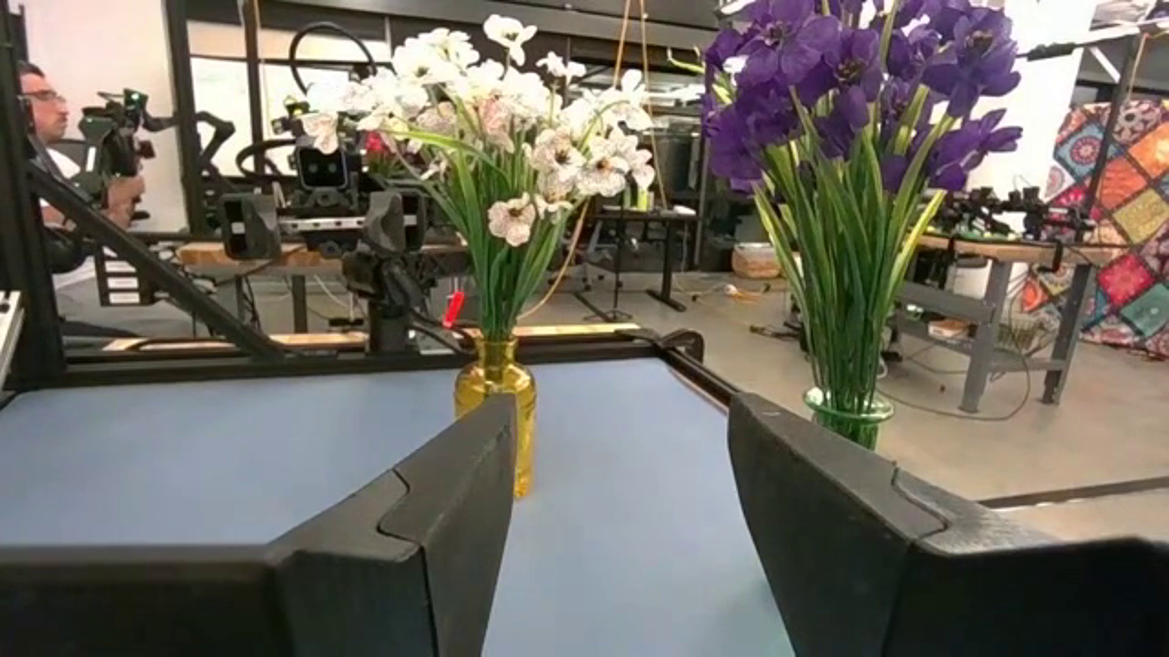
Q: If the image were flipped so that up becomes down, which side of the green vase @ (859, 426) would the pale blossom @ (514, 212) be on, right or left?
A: left
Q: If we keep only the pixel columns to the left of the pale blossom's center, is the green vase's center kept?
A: no
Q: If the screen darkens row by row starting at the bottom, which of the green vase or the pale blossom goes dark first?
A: the green vase
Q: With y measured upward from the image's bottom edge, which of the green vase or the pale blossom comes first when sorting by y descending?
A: the pale blossom
